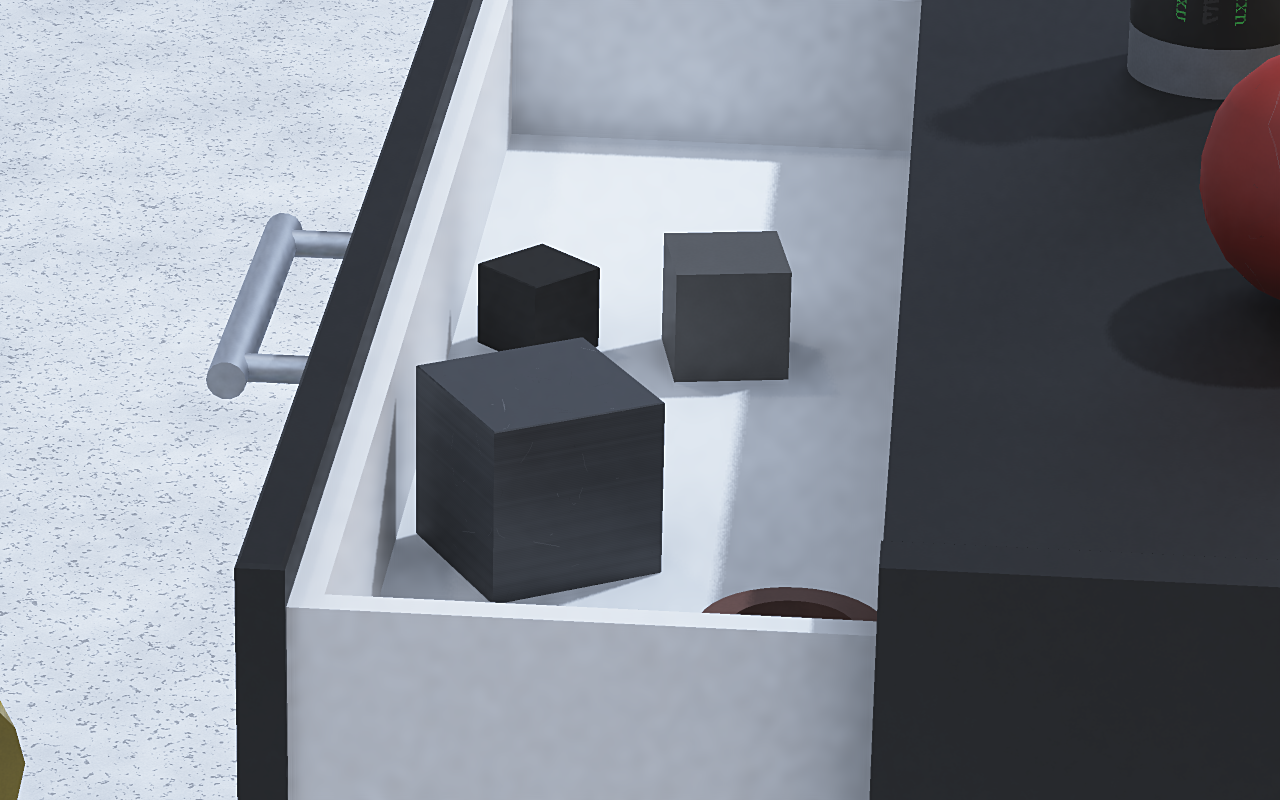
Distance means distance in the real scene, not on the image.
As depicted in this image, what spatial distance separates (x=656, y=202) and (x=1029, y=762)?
454 mm

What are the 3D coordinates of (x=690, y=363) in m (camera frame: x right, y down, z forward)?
(0.015, -0.010, 1.448)

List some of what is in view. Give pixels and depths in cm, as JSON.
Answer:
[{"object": "block", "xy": [539, 469], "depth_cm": 130.1}]

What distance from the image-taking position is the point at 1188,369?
4.133ft

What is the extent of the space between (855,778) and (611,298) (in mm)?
341

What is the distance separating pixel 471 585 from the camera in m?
1.321

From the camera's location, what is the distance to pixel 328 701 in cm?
119.8

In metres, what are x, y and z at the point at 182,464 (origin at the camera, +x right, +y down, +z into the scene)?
(-0.204, 0.029, 2.247)

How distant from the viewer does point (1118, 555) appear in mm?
1155

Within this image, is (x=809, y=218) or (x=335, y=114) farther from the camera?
(x=335, y=114)

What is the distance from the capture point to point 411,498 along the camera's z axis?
1.372m

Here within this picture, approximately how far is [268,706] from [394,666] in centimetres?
3.2

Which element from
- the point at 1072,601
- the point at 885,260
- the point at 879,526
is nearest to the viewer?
the point at 1072,601

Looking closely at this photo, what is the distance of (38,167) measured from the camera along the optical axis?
259.1cm

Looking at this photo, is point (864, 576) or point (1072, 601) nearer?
point (1072, 601)

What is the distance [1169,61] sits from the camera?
1.447 metres

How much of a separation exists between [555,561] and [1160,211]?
19.3cm

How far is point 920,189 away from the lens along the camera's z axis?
4.507 feet
